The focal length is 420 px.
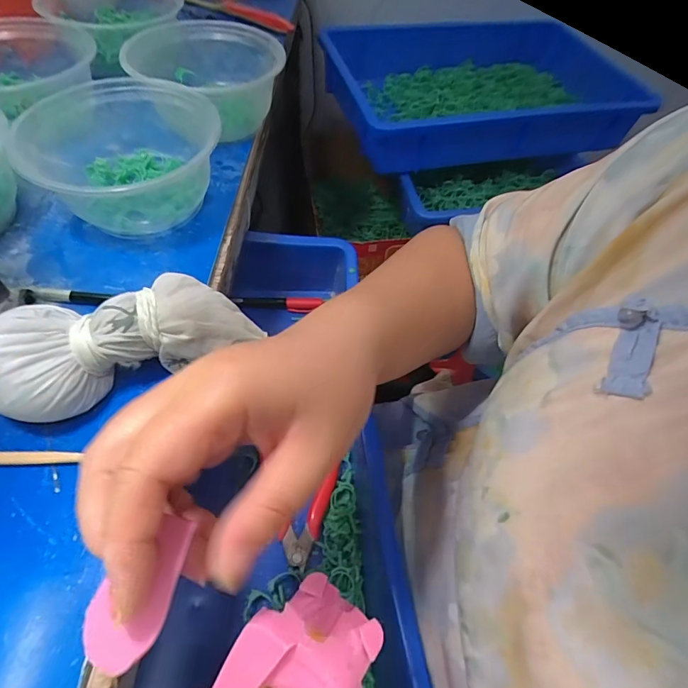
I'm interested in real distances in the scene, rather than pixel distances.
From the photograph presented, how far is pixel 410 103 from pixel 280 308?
41.2cm

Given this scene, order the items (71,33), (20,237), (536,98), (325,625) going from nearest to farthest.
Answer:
(325,625), (20,237), (71,33), (536,98)

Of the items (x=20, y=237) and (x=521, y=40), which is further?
(x=521, y=40)

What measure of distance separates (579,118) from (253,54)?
42.6 centimetres

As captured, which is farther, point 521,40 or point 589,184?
point 521,40

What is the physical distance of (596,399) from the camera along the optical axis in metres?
0.192

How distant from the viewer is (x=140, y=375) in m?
0.254

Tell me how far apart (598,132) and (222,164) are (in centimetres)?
52.3

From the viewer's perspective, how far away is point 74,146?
0.352m

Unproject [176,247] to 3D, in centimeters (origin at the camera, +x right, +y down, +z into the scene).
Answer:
(-12.7, -7.3, 31.8)

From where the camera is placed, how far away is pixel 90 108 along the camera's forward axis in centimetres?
33.2

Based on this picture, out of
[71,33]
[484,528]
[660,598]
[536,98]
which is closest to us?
[660,598]

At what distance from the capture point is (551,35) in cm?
70.9

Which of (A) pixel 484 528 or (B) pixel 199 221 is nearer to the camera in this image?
(A) pixel 484 528

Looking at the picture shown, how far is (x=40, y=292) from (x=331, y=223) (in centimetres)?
51.2

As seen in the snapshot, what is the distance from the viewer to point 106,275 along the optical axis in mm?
296

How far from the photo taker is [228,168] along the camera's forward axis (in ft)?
1.227

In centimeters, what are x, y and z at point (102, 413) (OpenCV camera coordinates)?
(-13.7, 4.0, 23.9)

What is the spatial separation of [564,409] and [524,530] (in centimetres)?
6.1

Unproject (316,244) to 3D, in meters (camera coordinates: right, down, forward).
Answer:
(-0.028, -0.101, 0.426)

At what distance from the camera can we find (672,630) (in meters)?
0.160

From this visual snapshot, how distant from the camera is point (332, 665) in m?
0.144

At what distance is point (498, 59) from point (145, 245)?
0.708 meters
